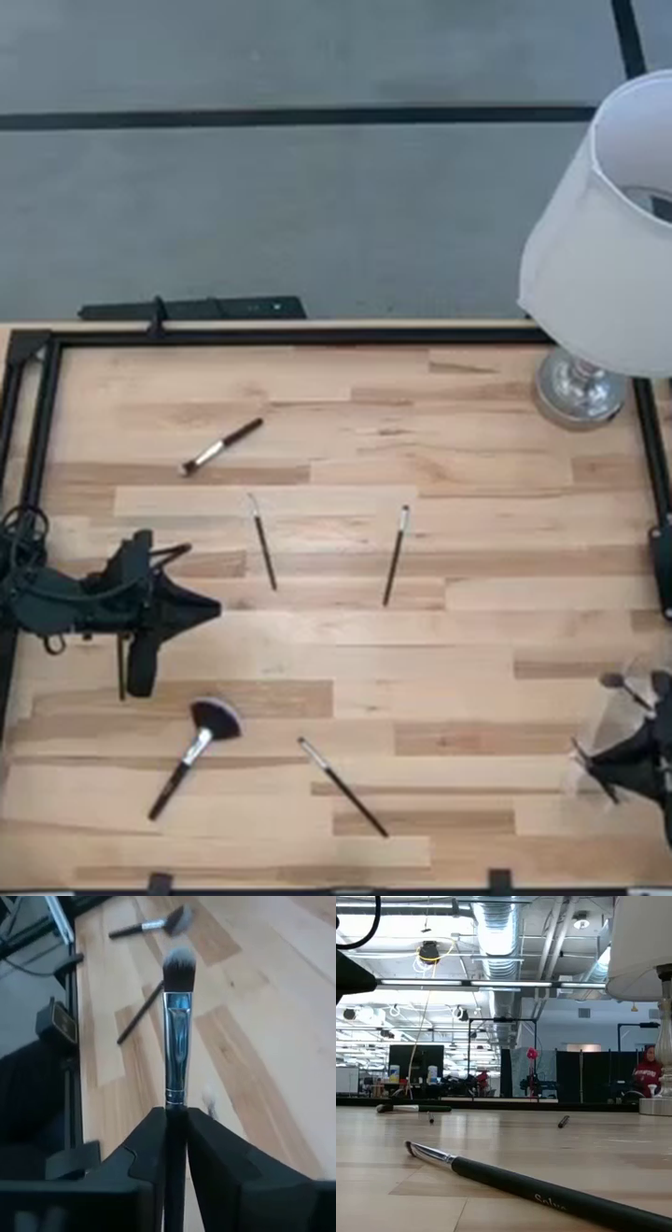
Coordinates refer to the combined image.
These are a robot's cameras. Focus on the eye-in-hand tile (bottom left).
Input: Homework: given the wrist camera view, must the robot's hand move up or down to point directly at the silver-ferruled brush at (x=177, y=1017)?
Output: up
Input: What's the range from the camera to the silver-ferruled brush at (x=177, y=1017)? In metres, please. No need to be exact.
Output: approximately 0.10m
